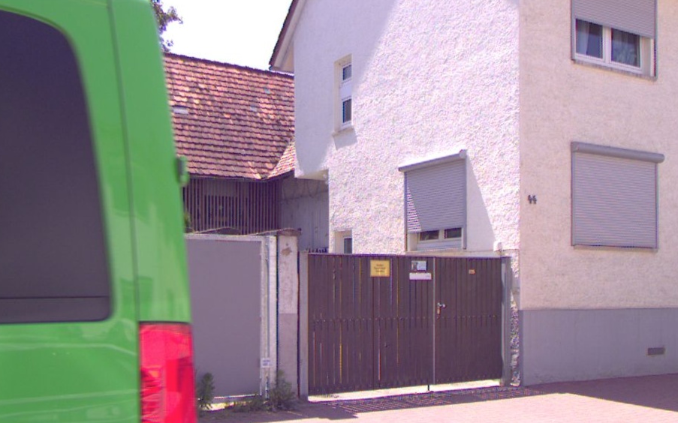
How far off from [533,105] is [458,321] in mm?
3306

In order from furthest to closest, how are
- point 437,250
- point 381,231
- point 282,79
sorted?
point 381,231 > point 437,250 > point 282,79

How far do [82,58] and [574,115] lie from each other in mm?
10629

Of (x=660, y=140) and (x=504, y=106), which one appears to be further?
(x=660, y=140)

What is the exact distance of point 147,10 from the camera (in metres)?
2.06

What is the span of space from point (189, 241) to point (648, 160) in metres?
11.8

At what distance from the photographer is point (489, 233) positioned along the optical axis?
36.5ft

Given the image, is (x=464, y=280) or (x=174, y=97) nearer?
(x=174, y=97)

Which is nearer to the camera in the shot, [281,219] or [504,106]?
[281,219]

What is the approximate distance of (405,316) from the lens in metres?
9.87

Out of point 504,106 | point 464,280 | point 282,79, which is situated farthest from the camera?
point 504,106

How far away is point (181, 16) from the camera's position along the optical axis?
83.4 inches

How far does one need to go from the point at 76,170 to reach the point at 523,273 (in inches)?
374

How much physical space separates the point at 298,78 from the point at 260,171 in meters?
0.33

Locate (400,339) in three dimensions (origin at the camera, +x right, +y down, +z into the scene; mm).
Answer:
(808, 1643, 9723)

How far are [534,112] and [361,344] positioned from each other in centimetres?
433

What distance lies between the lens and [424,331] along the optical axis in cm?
999

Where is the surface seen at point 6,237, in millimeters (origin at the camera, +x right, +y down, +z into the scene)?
(-800, 62, 1761)

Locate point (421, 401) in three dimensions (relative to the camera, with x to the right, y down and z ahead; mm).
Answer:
(980, 2192, 8705)

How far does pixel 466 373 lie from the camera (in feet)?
34.0

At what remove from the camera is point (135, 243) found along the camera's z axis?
75.1 inches

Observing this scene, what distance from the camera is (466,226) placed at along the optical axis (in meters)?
11.6

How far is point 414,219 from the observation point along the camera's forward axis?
12.8m
